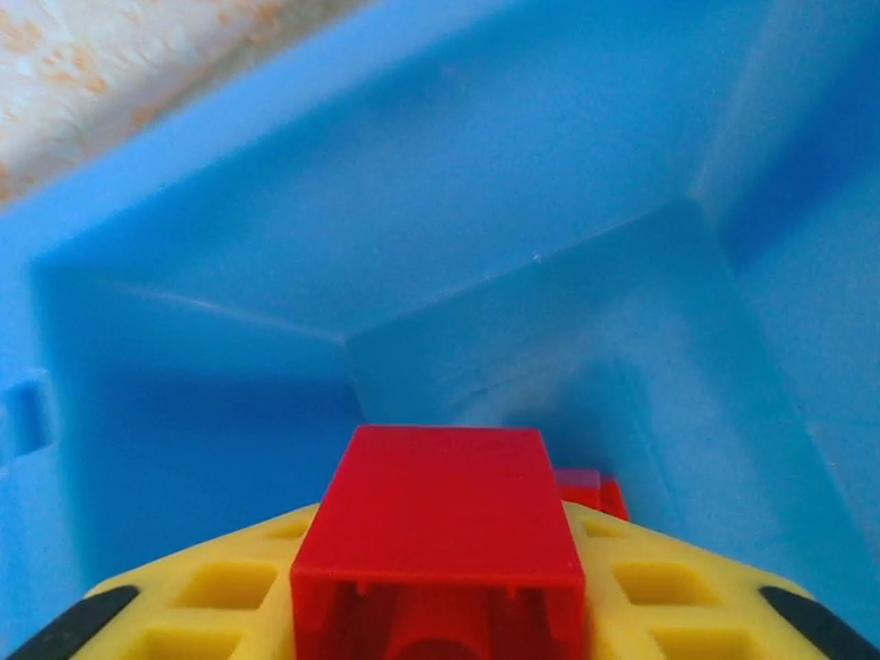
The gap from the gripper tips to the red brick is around 2.7 centimeters.
